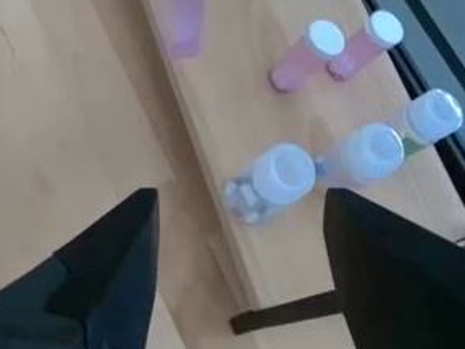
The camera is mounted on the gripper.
Prompt: After turning the picture upside down, would the white cap at [284, 167] end up nearer the bottom edge than the pink bottle at [381, 34]?
Response: No.

Prompt: If a tool sweeps the white cap at [284, 167] leftward in the camera image, does the white cap at [284, 167] get closer to the pink bottle at [381, 34]?
Response: No.

Prompt: After rotating this photo by 360 degrees, is the white cap at [284, 167] to the left or right of the pink bottle at [381, 34]?
Response: Left.

